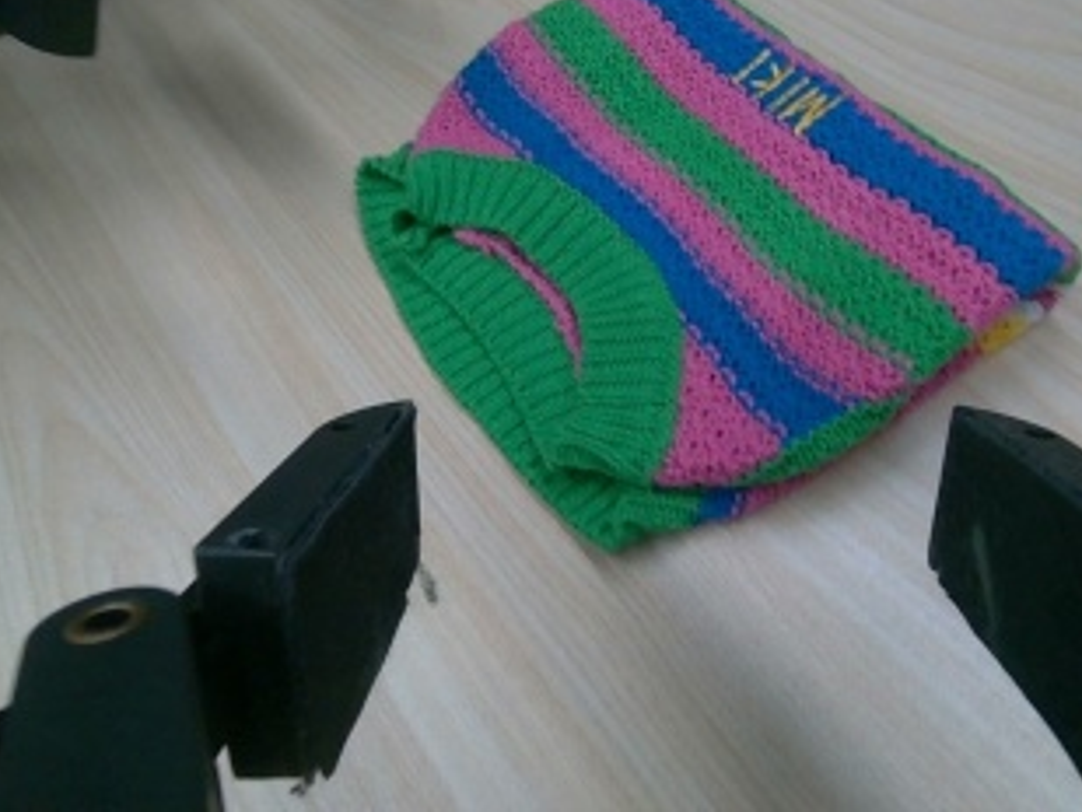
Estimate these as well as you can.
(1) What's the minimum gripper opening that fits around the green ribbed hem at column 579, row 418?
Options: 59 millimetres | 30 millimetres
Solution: 59 millimetres
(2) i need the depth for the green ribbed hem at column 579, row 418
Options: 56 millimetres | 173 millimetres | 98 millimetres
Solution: 173 millimetres
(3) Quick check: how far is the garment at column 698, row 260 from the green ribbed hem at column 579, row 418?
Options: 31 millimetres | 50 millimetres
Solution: 50 millimetres
